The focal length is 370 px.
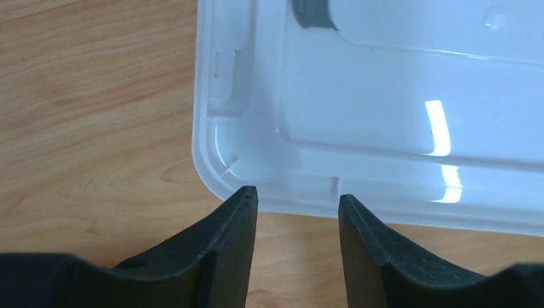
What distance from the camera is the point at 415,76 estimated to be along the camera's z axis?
187mm

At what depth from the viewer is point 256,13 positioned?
183mm

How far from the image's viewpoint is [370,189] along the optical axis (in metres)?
0.207

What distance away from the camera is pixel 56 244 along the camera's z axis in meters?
0.232

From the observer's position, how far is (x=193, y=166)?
0.212 m

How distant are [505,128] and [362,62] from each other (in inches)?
3.40

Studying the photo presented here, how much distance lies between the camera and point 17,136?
0.216 m

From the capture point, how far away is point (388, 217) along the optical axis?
0.211m

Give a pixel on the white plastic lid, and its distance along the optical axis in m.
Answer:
(459,115), 0.190 m

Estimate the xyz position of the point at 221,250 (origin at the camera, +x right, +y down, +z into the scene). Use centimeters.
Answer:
(-1.2, 2.3, 8.8)

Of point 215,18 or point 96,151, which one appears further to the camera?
point 96,151

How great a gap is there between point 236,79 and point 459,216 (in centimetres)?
14.8

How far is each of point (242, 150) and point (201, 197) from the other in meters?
0.038

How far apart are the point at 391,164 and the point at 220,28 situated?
4.56 inches

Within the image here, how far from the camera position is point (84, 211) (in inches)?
8.85

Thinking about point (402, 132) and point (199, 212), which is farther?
point (199, 212)

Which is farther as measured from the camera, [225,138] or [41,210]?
[41,210]

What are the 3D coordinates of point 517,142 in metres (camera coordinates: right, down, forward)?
(0.134, -0.006, 0.192)
